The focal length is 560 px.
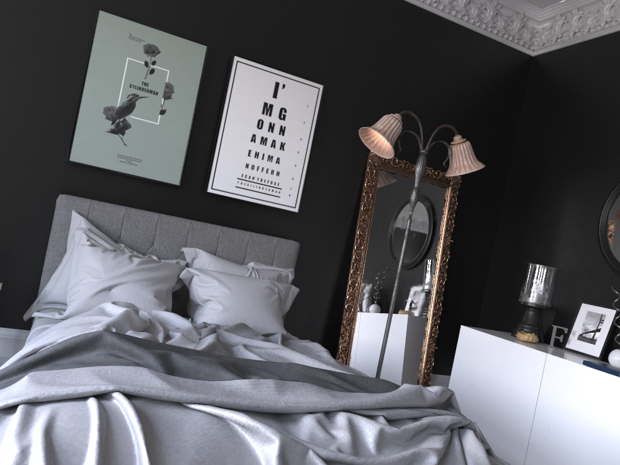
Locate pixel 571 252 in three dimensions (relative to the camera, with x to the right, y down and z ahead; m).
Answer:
(2.16, 0.17, 4.60)

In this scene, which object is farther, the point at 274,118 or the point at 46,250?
the point at 274,118

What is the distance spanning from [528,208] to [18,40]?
4.30 metres

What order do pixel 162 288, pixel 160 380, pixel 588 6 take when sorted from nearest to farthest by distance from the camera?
pixel 160 380 < pixel 162 288 < pixel 588 6

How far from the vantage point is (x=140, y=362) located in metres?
2.09

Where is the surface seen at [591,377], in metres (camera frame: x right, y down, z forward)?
(1.77, 0.91, 3.48)

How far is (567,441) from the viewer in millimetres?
3538

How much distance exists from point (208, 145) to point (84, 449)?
9.84 feet

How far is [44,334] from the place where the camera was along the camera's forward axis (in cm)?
258

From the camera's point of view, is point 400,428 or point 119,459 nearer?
point 119,459

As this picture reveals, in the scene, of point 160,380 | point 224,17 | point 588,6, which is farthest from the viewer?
point 588,6

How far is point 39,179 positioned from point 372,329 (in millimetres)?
2821

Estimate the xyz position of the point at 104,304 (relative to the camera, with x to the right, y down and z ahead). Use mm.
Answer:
(-1065, 372, 2901)

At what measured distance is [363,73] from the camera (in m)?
4.76

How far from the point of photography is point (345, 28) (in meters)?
4.67

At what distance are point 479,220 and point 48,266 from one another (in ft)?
12.3

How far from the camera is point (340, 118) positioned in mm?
4698

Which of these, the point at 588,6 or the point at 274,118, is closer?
the point at 274,118

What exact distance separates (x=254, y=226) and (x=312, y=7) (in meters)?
1.82

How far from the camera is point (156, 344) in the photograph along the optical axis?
2234 mm

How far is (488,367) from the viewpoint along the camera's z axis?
14.1 ft

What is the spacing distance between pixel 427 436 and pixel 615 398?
6.03ft

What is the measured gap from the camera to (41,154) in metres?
3.83
